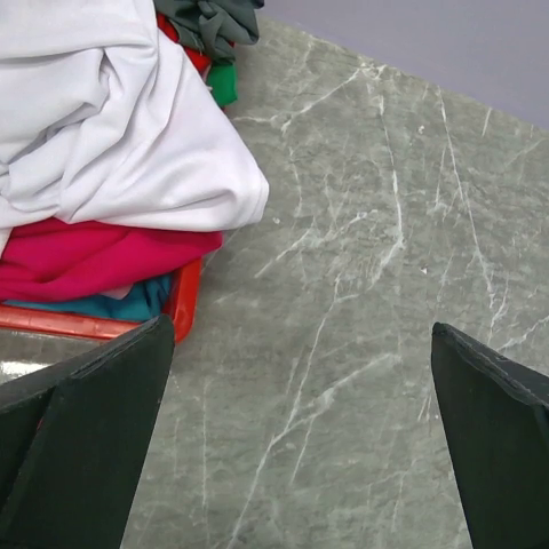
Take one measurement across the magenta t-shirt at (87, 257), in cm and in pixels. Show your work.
Actual size ≈ 4.7 cm
Opposite edges: (85, 222), (90, 294)
Size in pixels = √((90 − 85)² + (294 − 222)²) = 72 px
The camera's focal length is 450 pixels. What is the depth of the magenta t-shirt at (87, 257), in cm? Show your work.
Depth = focal length × actual size / size in pixels = 450 × 4.7 / 72 = 29.4 cm
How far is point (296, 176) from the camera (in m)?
0.48
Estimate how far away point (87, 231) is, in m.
0.29
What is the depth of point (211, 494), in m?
0.35
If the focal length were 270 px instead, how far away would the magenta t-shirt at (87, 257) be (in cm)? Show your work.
Depth = focal length × actual size / size in pixels = 270 × 4.7 / 72 = 17.6 cm
